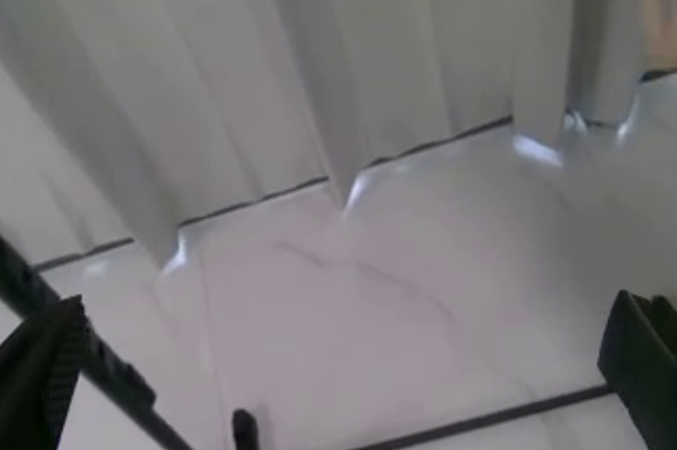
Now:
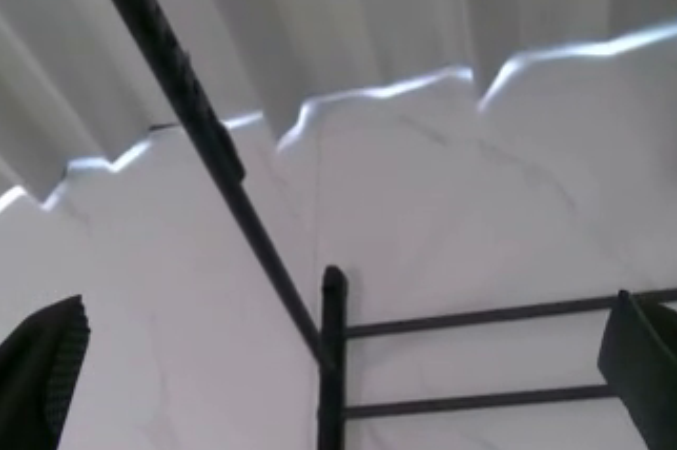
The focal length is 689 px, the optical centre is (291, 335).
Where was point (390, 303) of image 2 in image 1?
[301, 440]
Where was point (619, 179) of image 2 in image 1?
[486, 288]
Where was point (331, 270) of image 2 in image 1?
[238, 414]
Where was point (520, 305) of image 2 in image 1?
[420, 426]
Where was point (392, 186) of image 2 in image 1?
[281, 314]
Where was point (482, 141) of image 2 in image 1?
[358, 261]
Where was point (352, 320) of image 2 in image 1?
out of view
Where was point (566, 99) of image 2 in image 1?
[427, 212]
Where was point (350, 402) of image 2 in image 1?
out of view
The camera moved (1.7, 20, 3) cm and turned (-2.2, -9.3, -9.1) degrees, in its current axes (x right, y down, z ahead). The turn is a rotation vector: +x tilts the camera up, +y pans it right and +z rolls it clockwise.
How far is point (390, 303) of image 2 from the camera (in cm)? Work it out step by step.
Match in image 1: (301, 440)
Lens distortion: small
Corrected for the turn = (301, 440) rotated by (2.2, 9.3, 9.1) degrees = (398, 424)
Shift in y = 424 - 303 = 121 px
Pixels from centre = 424 - 335 = 89 px
Depth = (focal length * move down - pixels from centre * move ahead) / shift = (689 * 20 - 89 * 3) / 121 = (13780 - 267) / 121 = 13513 / 121 = 111.7 cm
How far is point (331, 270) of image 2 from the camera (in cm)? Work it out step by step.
Match in image 1: (238, 414)
Lens distortion: small
Corrected for the turn = (238, 414) rotated by (2.2, 9.3, 9.1) degrees = (340, 387)
Shift in y = 387 - 270 = 117 px
Pixels from centre = 387 - 335 = 52 px
Depth = (focal length * move down - pixels from centre * move ahead) / shift = (689 * 20 - 52 * 3) / 117 = (13780 - 156) / 117 = 13624 / 117 = 116.4 cm
